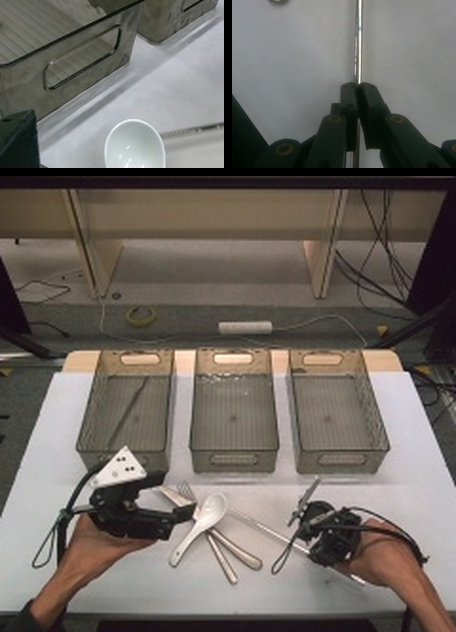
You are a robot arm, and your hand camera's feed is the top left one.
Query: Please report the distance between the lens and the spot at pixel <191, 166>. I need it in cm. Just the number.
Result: 23.7
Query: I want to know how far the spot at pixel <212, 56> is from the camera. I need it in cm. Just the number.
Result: 34.5
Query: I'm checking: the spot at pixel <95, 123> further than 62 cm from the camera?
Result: nope
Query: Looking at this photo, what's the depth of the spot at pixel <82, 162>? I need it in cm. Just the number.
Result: 22.8
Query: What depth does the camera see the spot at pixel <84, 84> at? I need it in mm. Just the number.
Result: 270
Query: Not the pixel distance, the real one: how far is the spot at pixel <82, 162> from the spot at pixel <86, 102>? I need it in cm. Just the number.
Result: 6.2
